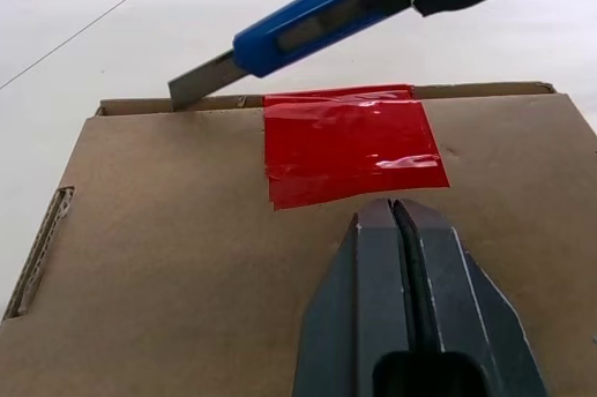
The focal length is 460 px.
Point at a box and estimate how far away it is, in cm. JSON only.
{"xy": [147, 341], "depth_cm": 8.8}
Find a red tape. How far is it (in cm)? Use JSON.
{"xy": [344, 143], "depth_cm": 13.6}
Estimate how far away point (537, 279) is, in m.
0.105
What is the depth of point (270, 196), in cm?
11.9
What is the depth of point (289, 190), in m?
0.121
